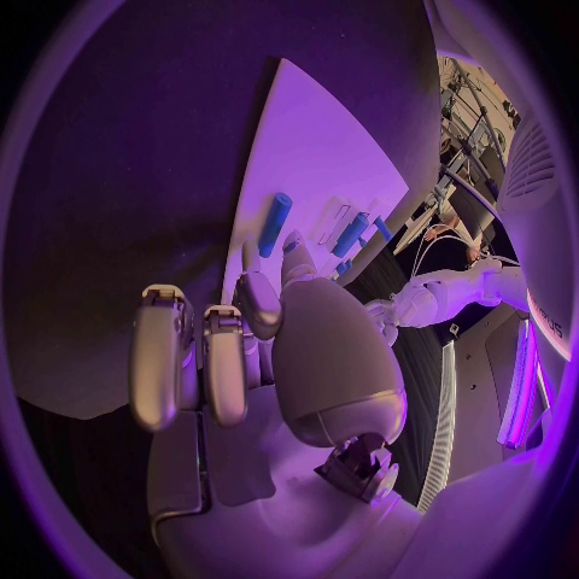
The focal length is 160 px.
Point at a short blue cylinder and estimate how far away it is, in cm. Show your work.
Pixel: (358, 226)
Opposite edges: (336, 254), (366, 215)
Span in the image = √((366 − 336)² + (254 − 215)²) = 49 px
Actual span ≈ 6.1 cm
Depth = focal length × actual span / span in the image = 160 × 6.1 / 49 = 19.9 cm
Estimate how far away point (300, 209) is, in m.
0.151
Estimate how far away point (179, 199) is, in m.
0.083
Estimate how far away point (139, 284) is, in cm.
10.3
